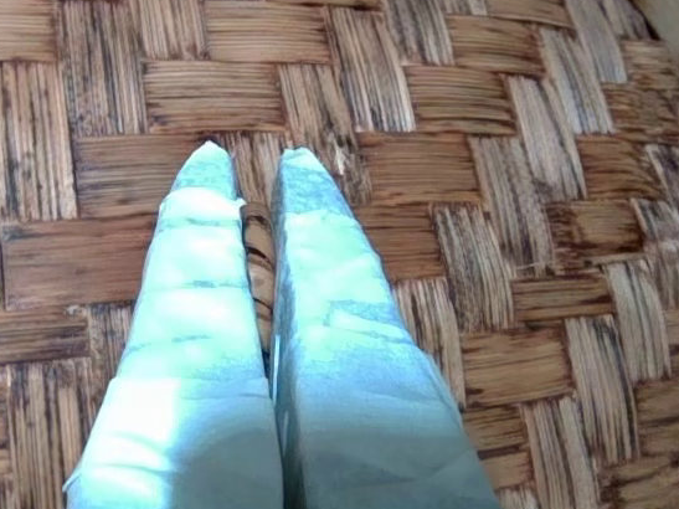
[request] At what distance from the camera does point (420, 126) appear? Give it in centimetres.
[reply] It's 15.1 cm away.
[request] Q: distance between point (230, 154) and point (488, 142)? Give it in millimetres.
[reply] Somewhere around 51 mm.
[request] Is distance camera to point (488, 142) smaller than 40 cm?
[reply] yes
